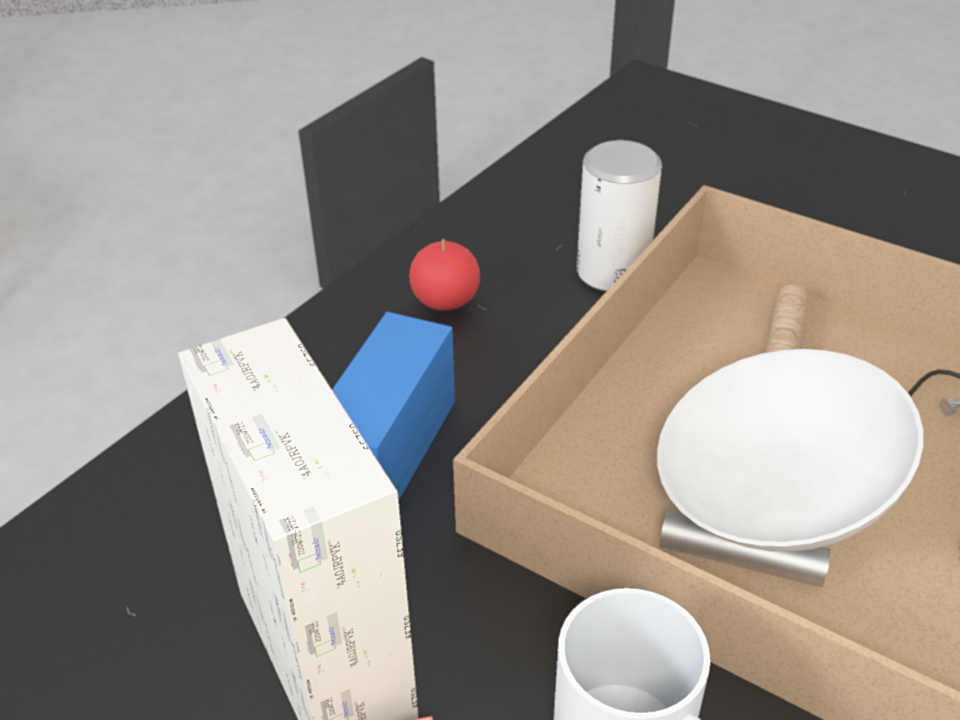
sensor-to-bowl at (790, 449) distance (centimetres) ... 76.5
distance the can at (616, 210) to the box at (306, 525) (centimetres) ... 50.4
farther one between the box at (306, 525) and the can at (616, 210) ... can
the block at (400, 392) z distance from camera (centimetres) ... 76.5
